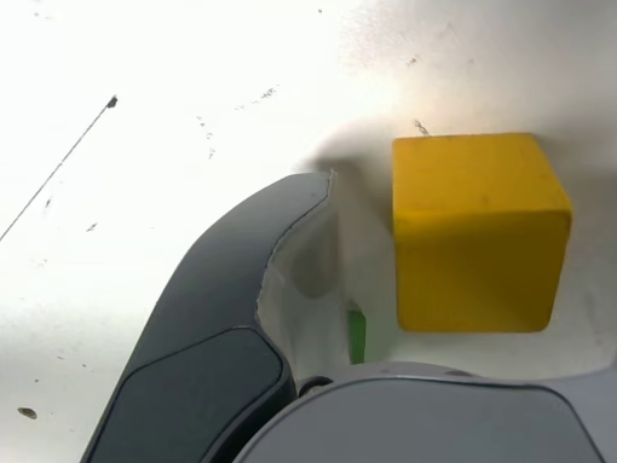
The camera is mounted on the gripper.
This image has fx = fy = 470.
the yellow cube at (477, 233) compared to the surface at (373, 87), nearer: The yellow cube at (477, 233)
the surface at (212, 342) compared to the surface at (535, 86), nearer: The surface at (212, 342)
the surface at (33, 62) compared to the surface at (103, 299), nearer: The surface at (33, 62)
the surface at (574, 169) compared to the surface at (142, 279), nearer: The surface at (574, 169)
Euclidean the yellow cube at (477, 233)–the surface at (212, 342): 6.3 cm
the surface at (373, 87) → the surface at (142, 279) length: 11.7 cm
